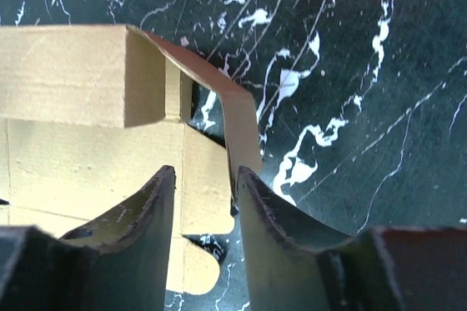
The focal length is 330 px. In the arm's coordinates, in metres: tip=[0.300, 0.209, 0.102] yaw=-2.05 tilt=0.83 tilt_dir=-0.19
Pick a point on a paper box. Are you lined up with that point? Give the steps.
Paper box: pixel (82, 106)
Where the gripper would land if it went straight down: (245, 151)
Error right in the picture ~ -0.062 m
Error up in the picture ~ 0.033 m
Picture right, in the arm's axes = (cos(yaw), sin(yaw)) = (cos(-2.05), sin(-2.05)) = (-0.461, -0.887)
Picture up, in the arm's axes = (-sin(yaw), cos(yaw)) = (0.887, -0.461)
Move = error right * picture right + error up * picture up = -0.062 * (-0.461, -0.887) + 0.033 * (0.887, -0.461) = (0.058, 0.040) m
Goal = tip + move = (0.300, 0.209) + (0.058, 0.040) = (0.358, 0.249) m
Distance to move = sqrt(0.058**2 + 0.040**2) = 0.070 m
Lined up (within 0.02 m)? 0.070 >= 0.02, so no
